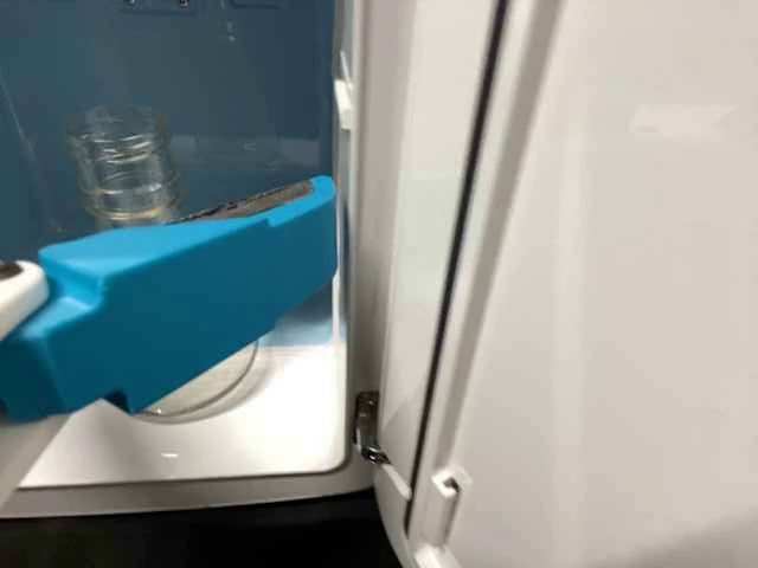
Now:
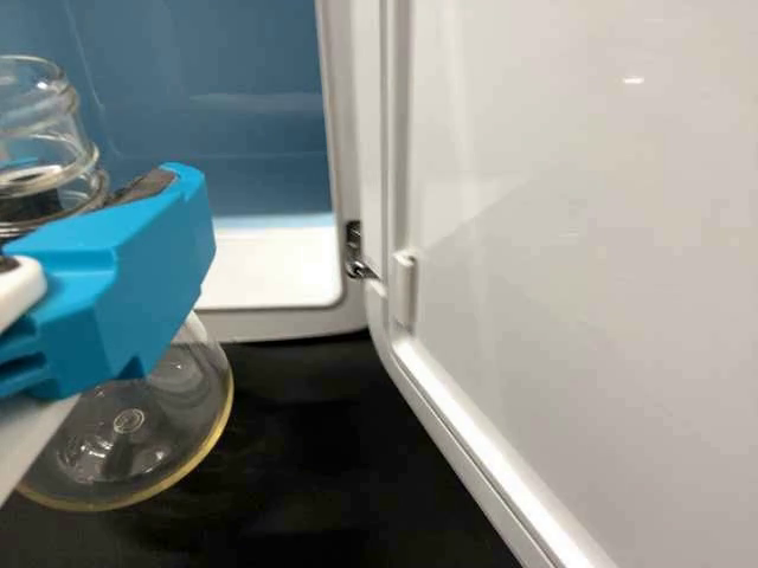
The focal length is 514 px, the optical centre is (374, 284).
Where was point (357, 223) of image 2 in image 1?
[374, 393]
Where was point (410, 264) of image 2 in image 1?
[451, 493]
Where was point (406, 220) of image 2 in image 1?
[450, 442]
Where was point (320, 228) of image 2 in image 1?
[309, 343]
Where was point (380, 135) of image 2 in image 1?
[425, 344]
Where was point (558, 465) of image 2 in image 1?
out of view
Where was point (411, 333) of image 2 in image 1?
[440, 548]
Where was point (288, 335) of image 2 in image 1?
[276, 501]
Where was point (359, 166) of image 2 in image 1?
[383, 346]
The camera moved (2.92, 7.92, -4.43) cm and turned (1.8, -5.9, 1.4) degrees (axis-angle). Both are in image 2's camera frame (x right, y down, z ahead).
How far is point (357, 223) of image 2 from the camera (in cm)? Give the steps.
Match in image 1: (374, 393)
Lens distortion: small
With the camera's turn undone = (374, 393) rotated by (-1.8, 5.9, -1.4) degrees = (430, 410)
Shift in y = 410 − 223 = 187 px
Pixels from centre = 410 − 284 = 126 px
Depth = (focal length × move down − pixels from centre × move ahead) ÷ shift = (514 × 7.92 − 126 × (-4.43)) ÷ 187 = (4070.88 − (-558.18)) ÷ 187 = 4629.06 ÷ 187 = 24.8 cm
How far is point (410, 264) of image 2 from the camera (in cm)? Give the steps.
Match in image 1: (451, 493)
Lens distortion: small
With the camera's turn undone = (451, 493) rotated by (-1.8, 5.9, -1.4) degrees = (513, 514)
Shift in y = 514 − 264 = 250 px
Pixels from centre = 514 − 284 = 230 px
Depth = (focal length × move down − pixels from centre × move ahead) ÷ shift = (514 × 7.92 − 230 × (-4.43)) ÷ 250 = (4070.88 − (-1018.9)) ÷ 250 = 5089.78 ÷ 250 = 20.4 cm
